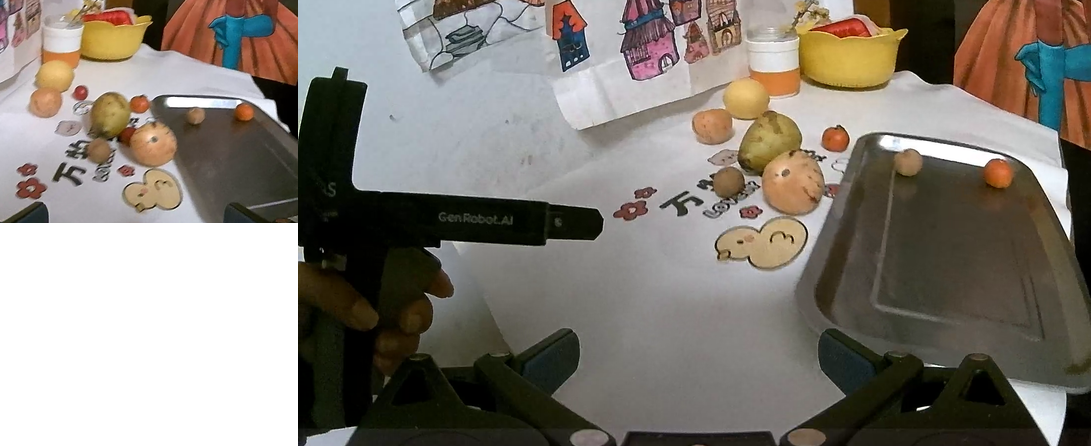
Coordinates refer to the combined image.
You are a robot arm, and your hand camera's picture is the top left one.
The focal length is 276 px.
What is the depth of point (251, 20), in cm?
89.7
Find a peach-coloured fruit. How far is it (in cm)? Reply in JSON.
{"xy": [154, 143], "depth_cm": 29.9}
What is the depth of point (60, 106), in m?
0.383
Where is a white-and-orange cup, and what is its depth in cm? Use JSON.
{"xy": [62, 40], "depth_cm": 49.7}
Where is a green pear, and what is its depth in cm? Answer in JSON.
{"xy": [110, 114], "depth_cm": 33.2}
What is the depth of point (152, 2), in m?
0.899
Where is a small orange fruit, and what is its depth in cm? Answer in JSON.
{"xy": [243, 112], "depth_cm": 44.0}
